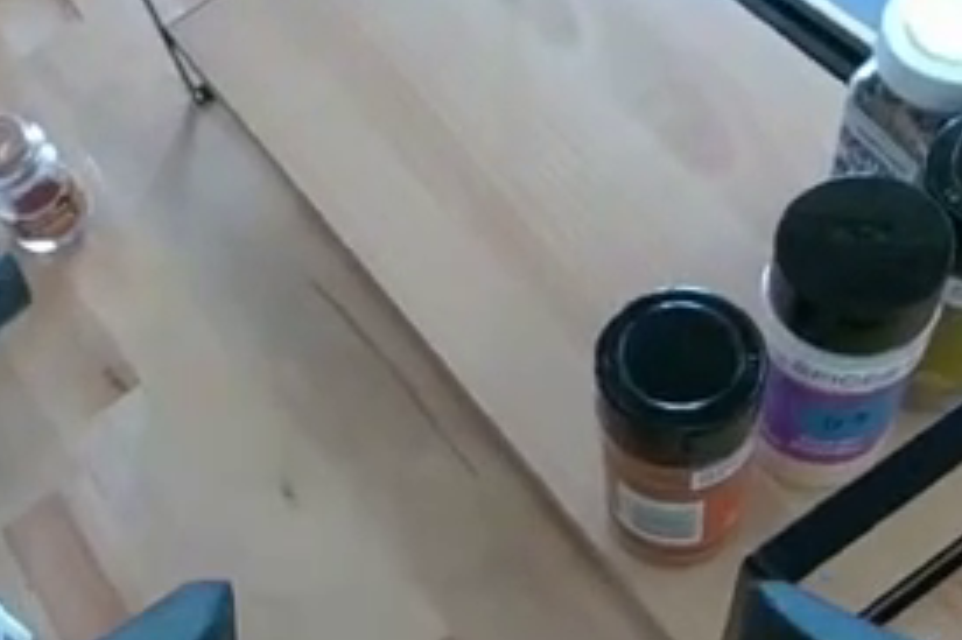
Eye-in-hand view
Would turning the camera left reduce the error in centring the black-lidded jar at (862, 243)?
Answer: no
With the camera turning rightward, would whatever is at the centre of the current view leave the shot later or earlier than the black-lidded jar?
Answer: earlier
